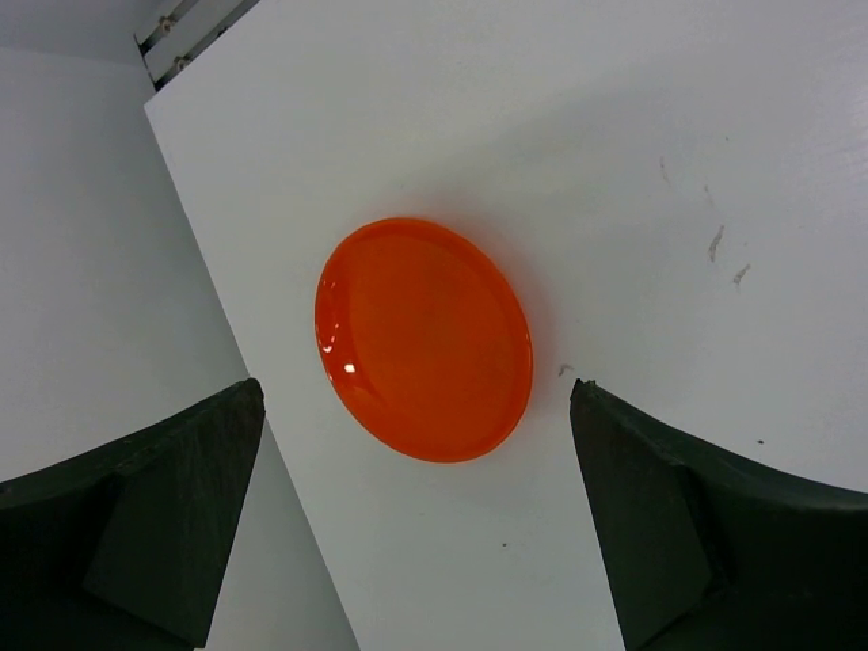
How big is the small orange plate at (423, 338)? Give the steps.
Actual span ≈ 14.9 cm
Opposite edges: (366, 225), (481, 455)
Span in pixels = √((481 − 366)² + (455 − 225)²) = 257 px
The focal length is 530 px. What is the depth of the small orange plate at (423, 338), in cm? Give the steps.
Distance from the camera = focal length × actual span / span in pixels = 530 × 14.9 / 257 = 30.7 cm
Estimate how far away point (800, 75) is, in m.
0.20
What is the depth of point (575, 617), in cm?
33.1
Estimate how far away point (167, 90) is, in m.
0.39
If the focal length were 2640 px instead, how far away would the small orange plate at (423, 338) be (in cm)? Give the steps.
Distance from the camera = focal length × actual span / span in pixels = 2640 × 14.9 / 257 = 153.1 cm
